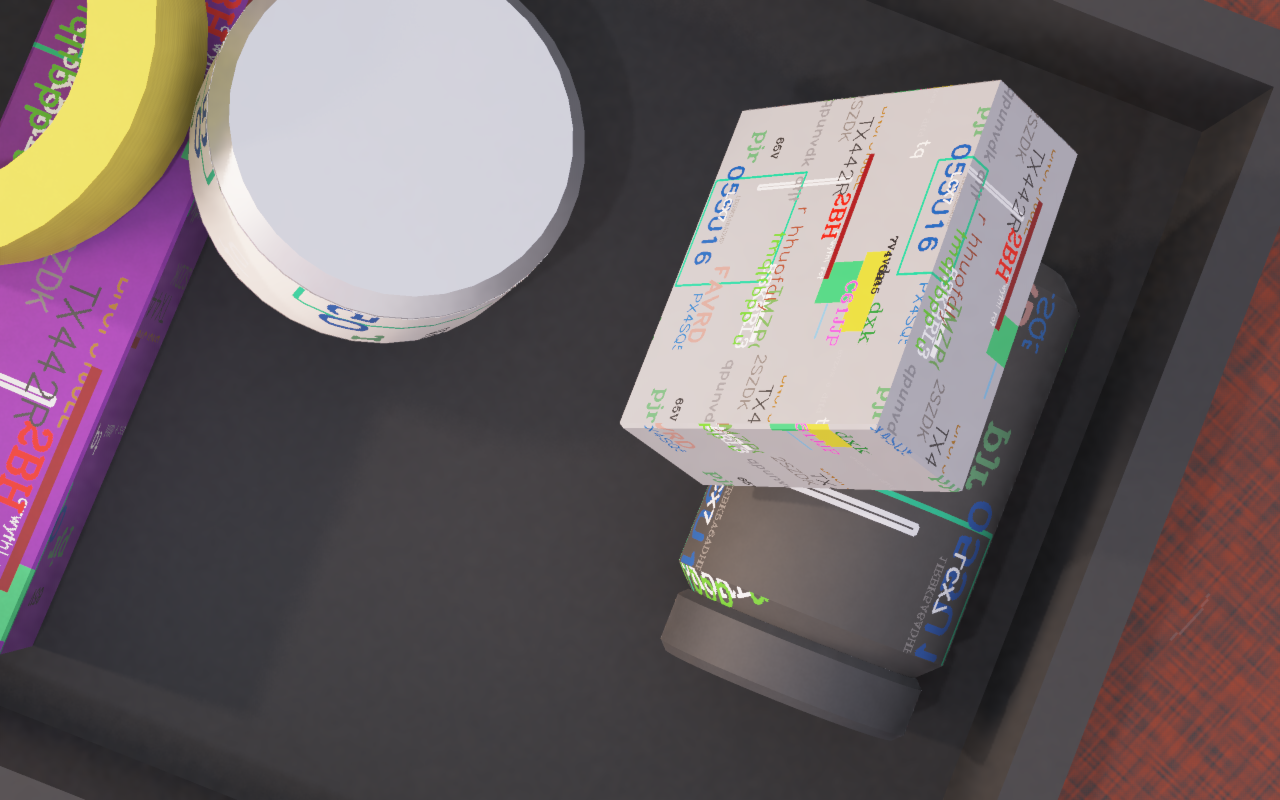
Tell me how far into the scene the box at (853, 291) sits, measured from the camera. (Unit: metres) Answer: 0.528 m.
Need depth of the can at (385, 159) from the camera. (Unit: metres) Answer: 0.572 m.
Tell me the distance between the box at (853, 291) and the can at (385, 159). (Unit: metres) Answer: 0.112 m.
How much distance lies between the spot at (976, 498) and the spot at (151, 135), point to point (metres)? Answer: 0.197 m.
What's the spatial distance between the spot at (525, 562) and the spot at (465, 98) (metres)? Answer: 0.120 m.
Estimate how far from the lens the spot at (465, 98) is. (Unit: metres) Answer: 0.580 m.
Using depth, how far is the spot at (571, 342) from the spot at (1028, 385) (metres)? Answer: 0.116 m.
